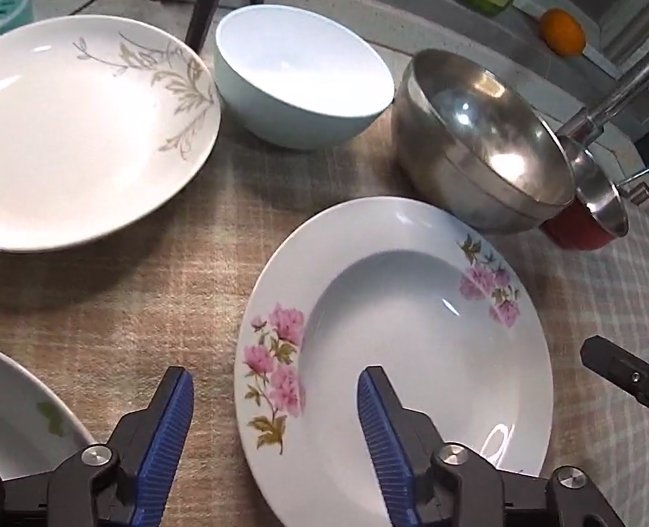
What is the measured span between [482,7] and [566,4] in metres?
0.32

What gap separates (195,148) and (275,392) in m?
0.13

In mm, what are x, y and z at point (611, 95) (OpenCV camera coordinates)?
(305, -172, 328)

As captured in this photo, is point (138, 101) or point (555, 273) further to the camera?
point (555, 273)

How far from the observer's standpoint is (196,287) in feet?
0.64

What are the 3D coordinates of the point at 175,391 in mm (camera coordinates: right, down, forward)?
(-40, 35, 102)

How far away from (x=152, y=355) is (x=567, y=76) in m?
0.62

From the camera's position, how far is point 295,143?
0.743ft

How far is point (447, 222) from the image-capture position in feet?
0.80

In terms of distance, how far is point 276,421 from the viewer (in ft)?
0.53

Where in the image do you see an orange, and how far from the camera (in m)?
(561,32), 0.436 m

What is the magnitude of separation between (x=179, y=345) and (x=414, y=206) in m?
0.15

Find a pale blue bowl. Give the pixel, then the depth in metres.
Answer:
(301, 74), 0.248 metres

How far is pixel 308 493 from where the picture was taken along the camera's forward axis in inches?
6.10

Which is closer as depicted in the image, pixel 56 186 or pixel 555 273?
pixel 56 186

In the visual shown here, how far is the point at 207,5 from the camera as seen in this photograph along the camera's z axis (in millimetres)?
271

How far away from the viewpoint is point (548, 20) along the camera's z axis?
44.2 centimetres

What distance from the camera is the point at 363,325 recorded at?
8.84 inches

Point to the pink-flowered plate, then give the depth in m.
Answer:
[419,360], 0.228 m
